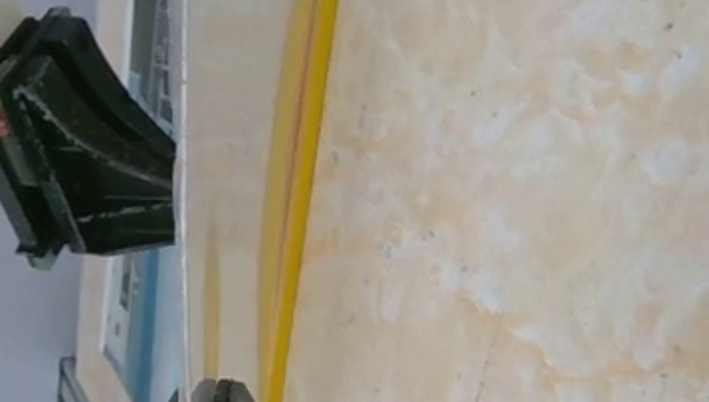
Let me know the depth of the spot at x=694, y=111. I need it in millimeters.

218 mm

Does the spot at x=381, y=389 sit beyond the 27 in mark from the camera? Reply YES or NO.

NO

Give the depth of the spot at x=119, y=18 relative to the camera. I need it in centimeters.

70.0 cm

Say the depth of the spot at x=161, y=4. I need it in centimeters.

58.1 cm

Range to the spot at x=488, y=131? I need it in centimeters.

28.3 cm

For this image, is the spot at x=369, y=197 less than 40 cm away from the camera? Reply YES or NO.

YES

